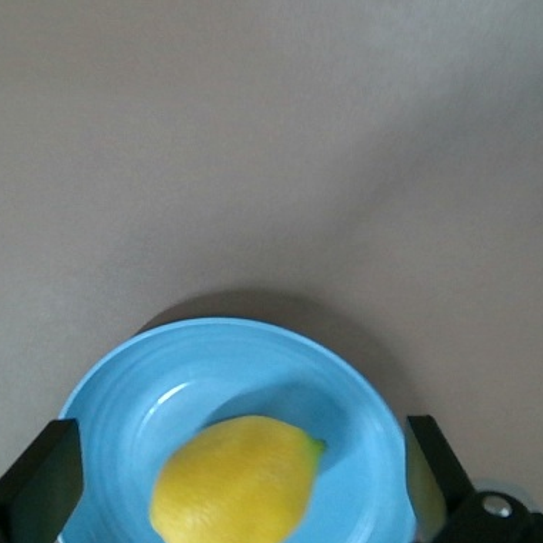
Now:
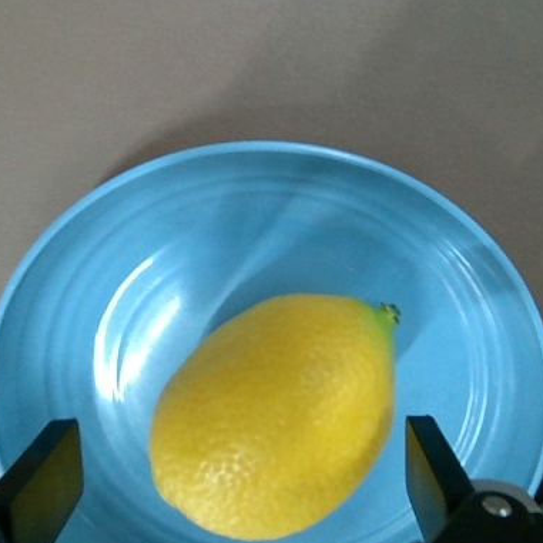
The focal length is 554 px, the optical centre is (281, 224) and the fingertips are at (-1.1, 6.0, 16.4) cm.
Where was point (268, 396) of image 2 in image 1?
[233, 480]
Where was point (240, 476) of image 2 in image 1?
[205, 524]
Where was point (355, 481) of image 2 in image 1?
out of view
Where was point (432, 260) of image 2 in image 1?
[358, 415]
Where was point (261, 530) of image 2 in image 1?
out of view
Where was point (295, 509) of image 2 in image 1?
out of view
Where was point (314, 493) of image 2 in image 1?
out of view
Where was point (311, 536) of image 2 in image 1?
out of view
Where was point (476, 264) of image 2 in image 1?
[384, 426]
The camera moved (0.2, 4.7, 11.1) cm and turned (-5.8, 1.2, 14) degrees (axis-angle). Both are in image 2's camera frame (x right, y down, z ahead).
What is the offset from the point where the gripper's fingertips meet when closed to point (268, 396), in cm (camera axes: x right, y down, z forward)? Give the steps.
In image 1: (233, 480)
Lens distortion: small, but the parallax is too slight for a reliable depth
Estimated depth ≈ 15.5 cm
Right of the camera = (x − centre x) × depth / focal length = (268 − 281) × 15.5 / 554 = -0.4 cm
Down from the camera = (y − centre y) × depth / focal length = (396 − 224) × 15.5 / 554 = 4.8 cm
Offset = (right, down, depth) − fingertips = (-0.4, 4.8, 15.5) − (-1.1, 6.0, 16.4) = (0.7, -1.2, -0.9) cm
Would the fingertips close on that exact spot? maybe
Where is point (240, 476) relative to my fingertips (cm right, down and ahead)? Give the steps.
In image 1: (205, 524)
Lens distortion: small
With the camera's turn undone = (205, 524) rotated by (5.8, -1.2, -14) degrees = (262, 466)
Shift in x = 262 − 240 = 22 px
Pixels from centre = 262 − 281 = -19 px
Depth = (focal length × move right − pixels from centre × move ahead) / shift = (554 × 0.2 − (-19) × 11.1) / 22 = (110.8 − (-210.9)) / 22 = 321.7 / 22 = 14.6 cm
Right of the camera = (x − centre x) × depth / focal length = (240 − 281) × 14.6 / 554 = -1.1 cm
Down from the camera = (y − centre y) × depth / focal length = (476 − 224) × 14.6 / 554 = 6.6 cm
Offset = (right, down, depth) − fingertips = (-1.1, 6.6, 14.6) − (-1.1, 6.0, 16.4) = (0.0, 0.6, -1.8) cm
Would the fingertips close on that exact spot? yes
